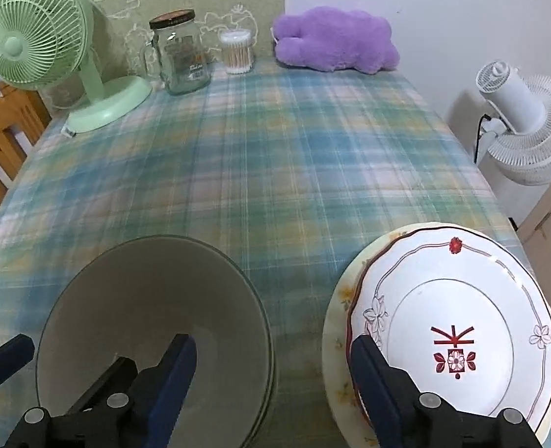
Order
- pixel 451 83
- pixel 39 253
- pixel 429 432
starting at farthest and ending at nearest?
pixel 451 83 > pixel 39 253 > pixel 429 432

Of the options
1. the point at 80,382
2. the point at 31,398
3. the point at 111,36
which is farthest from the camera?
the point at 111,36

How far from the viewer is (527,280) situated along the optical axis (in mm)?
175

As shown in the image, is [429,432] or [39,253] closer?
[429,432]

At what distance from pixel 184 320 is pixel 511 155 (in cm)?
68.5

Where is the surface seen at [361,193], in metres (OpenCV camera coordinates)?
(0.087, -0.033, 0.300)

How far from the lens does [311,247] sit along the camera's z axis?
262mm

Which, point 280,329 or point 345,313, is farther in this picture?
point 280,329

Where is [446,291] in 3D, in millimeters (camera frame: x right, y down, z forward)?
(130, 47, 200)

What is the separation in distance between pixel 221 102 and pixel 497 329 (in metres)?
0.440

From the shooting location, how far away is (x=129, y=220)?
29.1 cm

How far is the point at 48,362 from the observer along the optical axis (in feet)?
0.369

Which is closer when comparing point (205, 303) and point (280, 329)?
point (205, 303)

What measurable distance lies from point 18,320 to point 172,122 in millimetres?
326

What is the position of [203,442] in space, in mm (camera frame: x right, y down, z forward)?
(-31, 90, 99)

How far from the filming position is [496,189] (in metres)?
0.910

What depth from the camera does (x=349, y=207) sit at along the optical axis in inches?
11.37

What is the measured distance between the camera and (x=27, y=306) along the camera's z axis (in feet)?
0.759

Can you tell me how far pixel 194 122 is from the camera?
15.57 inches

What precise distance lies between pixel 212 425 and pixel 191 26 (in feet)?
1.608

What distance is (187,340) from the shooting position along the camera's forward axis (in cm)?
10.1

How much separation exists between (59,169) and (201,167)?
0.244m

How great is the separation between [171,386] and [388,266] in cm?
15.6
